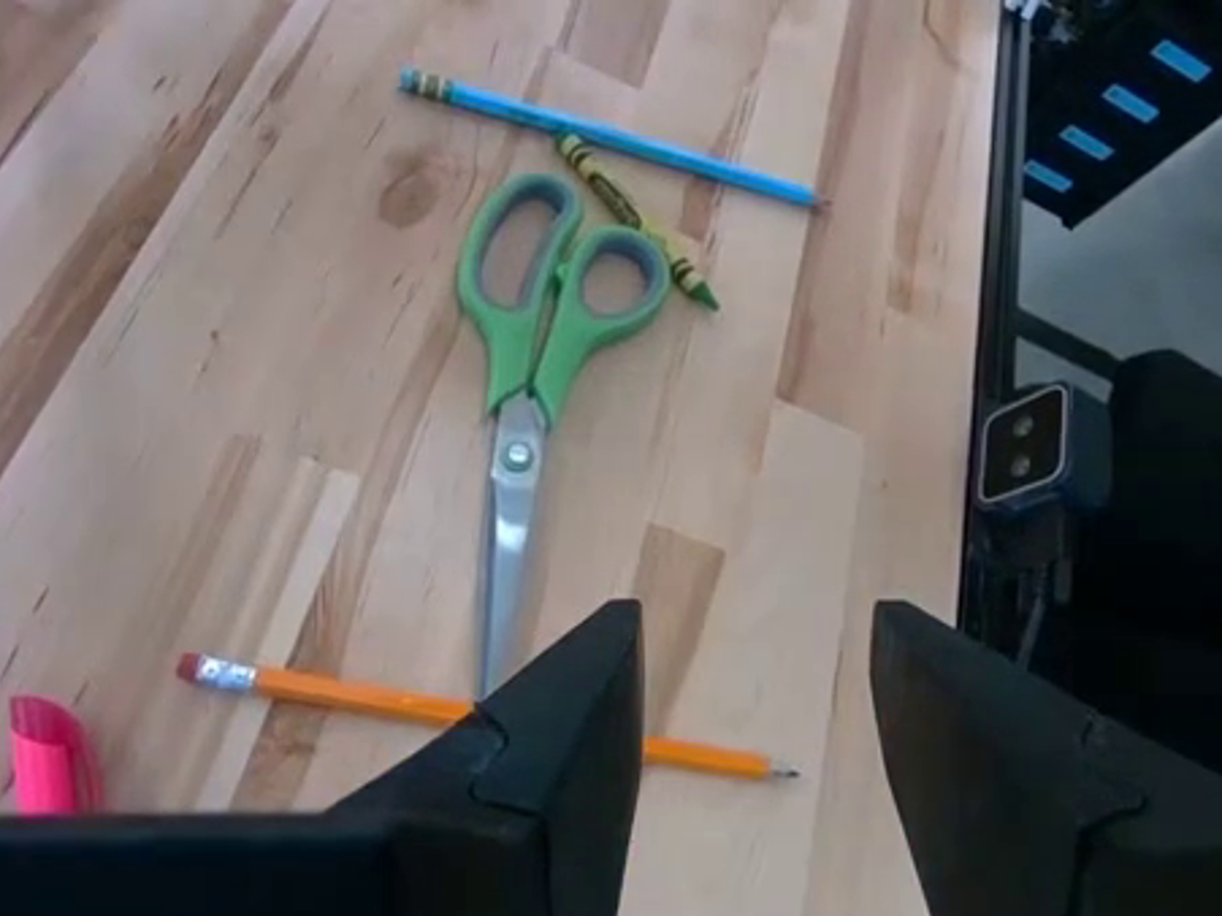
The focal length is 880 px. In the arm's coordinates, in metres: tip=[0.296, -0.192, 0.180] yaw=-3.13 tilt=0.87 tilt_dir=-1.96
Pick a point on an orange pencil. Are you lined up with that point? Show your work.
Orange pencil: pixel (288, 687)
Spot straight below the gripper: (468, 790)
Gap right in the picture ≈ -0.054 m
Gap up in the picture ≈ 0.025 m
Picture right, in the arm's axes = (cos(yaw), sin(yaw)) = (cos(-3.13), sin(-3.13)) = (-1.000, -0.012)
Picture up, in the arm's axes = (-sin(yaw), cos(yaw)) = (0.012, -1.000)
Move = gap right · picture right + gap up · picture up = -0.054 · (-1.000, -0.012) + 0.025 · (0.012, -1.000) = (0.054, -0.024) m
New position = tip + move = (0.296, -0.192) + (0.054, -0.024) = (0.350, -0.216) m
Length of the move = √(0.054² + (-0.024)²) = 0.059 m
Lined up (within 0.02 m)? 0.059 ≥ 0.02, so no
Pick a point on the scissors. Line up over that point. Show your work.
Scissors: pixel (540, 353)
Spot straight below the gripper: (468, 790)
Gap right in the picture ≈ 0.007 m
Gap up in the picture ≈ 0.146 m
Picture right, in the arm's axes = (cos(yaw), sin(yaw)) = (cos(-3.13), sin(-3.13)) = (-1.000, -0.012)
Picture up, in the arm's axes = (-sin(yaw), cos(yaw)) = (0.012, -1.000)
Move = gap right · picture right + gap up · picture up = 0.007 · (-1.000, -0.012) + 0.146 · (0.012, -1.000) = (-0.005, -0.146) m
New position = tip + move = (0.296, -0.192) + (-0.005, -0.146) = (0.291, -0.338) m
Length of the move = √((-0.005)² + (-0.146)²) = 0.146 m
Lined up already (within 0.02 m)? 0.146 ≥ 0.02, so no
